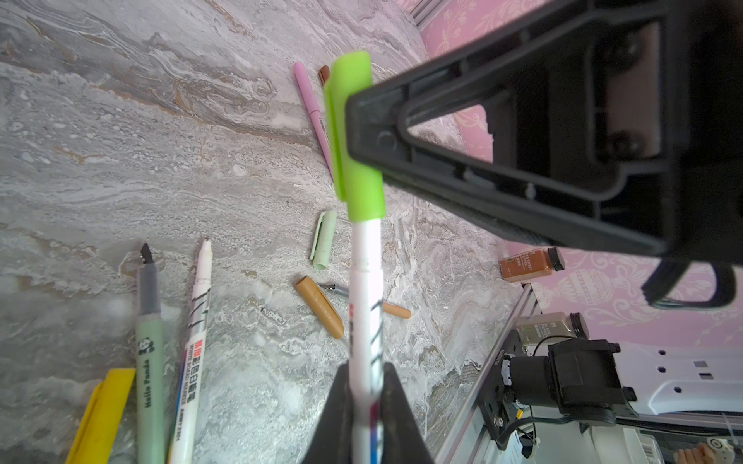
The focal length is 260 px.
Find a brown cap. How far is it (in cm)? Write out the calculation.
Location: (310, 292)
Edge pixels: (301, 279), (342, 335)
Apparent size = sqrt((342 - 301)^2 + (335 - 279)^2) = 69 px
Actual size: about 6.0 cm
Depth = focal length * actual size / apparent size = 260 * 6.0 / 69 = 22.6 cm
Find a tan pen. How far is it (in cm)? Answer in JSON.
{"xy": [390, 308], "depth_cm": 28.2}
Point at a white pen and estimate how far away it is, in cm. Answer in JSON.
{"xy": [184, 434], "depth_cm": 14.0}
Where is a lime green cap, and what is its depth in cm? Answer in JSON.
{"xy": [360, 189], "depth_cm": 7.2}
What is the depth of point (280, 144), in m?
0.257
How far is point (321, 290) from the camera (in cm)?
23.9
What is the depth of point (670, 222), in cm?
6.0
